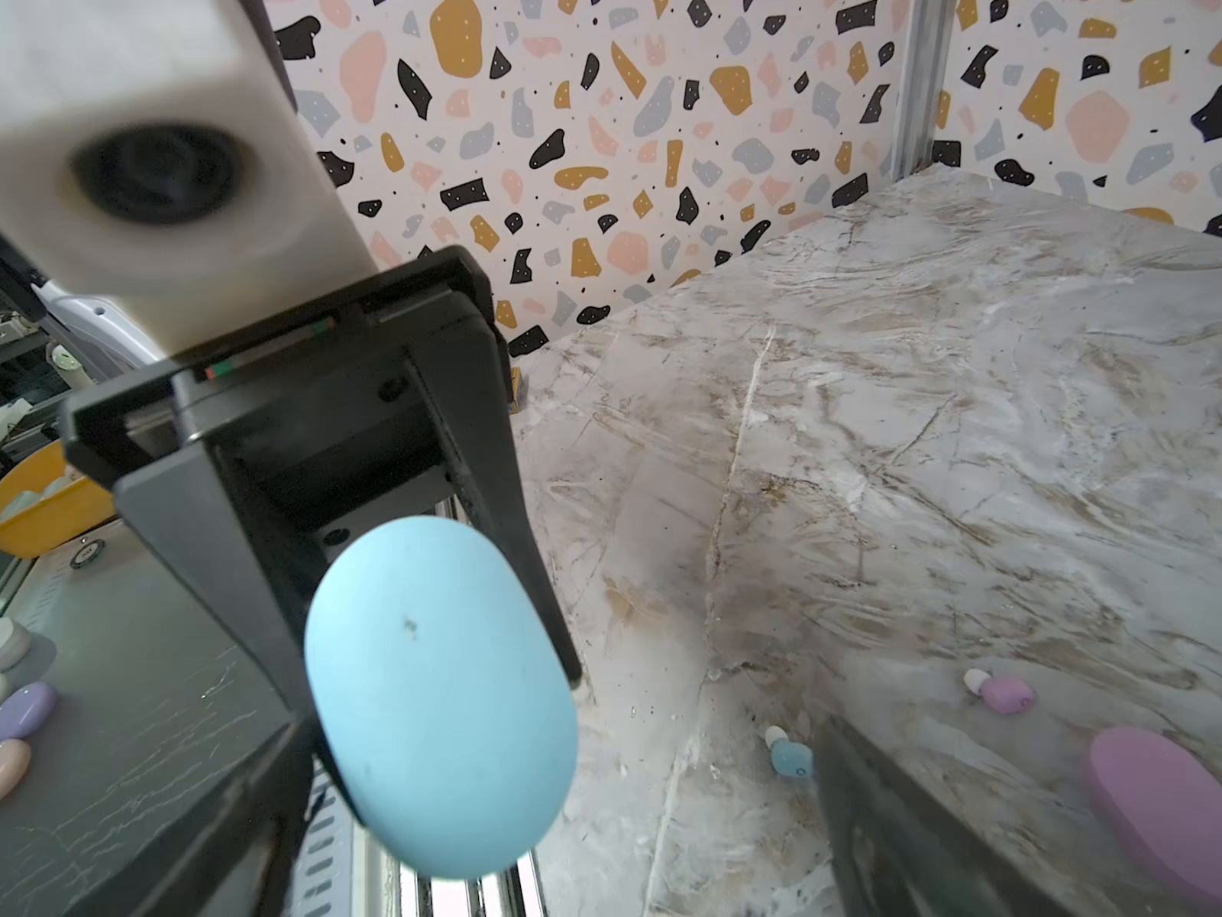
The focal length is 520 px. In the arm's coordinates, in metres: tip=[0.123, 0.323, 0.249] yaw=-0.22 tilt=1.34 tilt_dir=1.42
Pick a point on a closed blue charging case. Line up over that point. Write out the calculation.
Closed blue charging case: pixel (439, 716)
Where the gripper would land: (556, 746)
Offset right in the image ≈ -0.016 m
Offset up in the image ≈ 0.000 m
Image right, in the arm's axes = (cos(yaw), sin(yaw)) = (cos(-0.22), sin(-0.22)) = (0.976, -0.218)
Image up, in the arm's axes = (-sin(yaw), cos(yaw)) = (0.218, 0.976)
Move = offset right × image right + offset up × image up = -0.016 × (0.976, -0.218) + 0.000 × (0.218, 0.976) = (-0.016, 0.003) m
Target = tip + move = (0.123, 0.323) + (-0.016, 0.003) = (0.107, 0.326) m
Length of the move = √((-0.016)² + 0.003²) = 0.016 m
Lined up already (within 0.02 m)? 0.016 < 0.02, so yes
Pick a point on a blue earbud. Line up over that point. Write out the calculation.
Blue earbud: pixel (790, 754)
Where the gripper would land: (556, 746)
Offset right in the image ≈ 0.067 m
Offset up in the image ≈ 0.069 m
Image right, in the arm's axes = (cos(yaw), sin(yaw)) = (cos(-0.22), sin(-0.22)) = (0.976, -0.218)
Image up, in the arm's axes = (-sin(yaw), cos(yaw)) = (0.218, 0.976)
Move = offset right × image right + offset up × image up = 0.067 × (0.976, -0.218) + 0.069 × (0.218, 0.976) = (0.080, 0.053) m
Target = tip + move = (0.123, 0.323) + (0.080, 0.053) = (0.203, 0.376) m
Length of the move = √(0.080² + 0.053²) = 0.096 m
Lined up already (within 0.02 m)? 0.096 ≥ 0.02, so no
